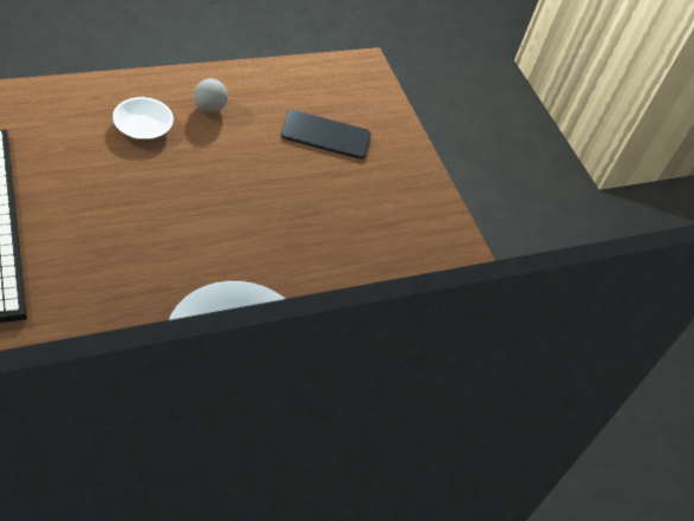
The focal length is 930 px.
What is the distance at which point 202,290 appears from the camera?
1.323m

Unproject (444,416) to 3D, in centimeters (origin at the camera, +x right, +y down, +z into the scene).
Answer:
(11.2, 18.0, 106.8)

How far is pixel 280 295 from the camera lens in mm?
1341

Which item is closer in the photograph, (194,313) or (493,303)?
(493,303)

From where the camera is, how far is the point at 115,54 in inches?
99.97

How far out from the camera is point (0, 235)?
4.339 feet

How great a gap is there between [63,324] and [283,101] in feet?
1.921

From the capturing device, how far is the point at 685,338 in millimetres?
2285

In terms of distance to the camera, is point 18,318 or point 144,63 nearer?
point 18,318

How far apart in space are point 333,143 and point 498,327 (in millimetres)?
716

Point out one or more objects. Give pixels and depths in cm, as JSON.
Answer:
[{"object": "ball", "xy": [210, 96], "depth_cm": 153.4}, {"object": "bowl", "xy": [143, 118], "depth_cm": 153.3}, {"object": "phone", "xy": [326, 134], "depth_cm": 158.5}]

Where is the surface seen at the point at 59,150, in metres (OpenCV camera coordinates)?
(-0.453, -0.173, 1.461)

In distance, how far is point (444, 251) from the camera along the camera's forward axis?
148.0 centimetres

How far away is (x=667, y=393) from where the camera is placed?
7.112 feet

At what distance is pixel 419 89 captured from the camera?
2.689 metres

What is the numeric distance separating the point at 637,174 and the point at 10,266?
71.55 inches

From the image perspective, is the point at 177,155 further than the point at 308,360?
Yes

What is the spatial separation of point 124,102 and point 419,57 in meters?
1.428
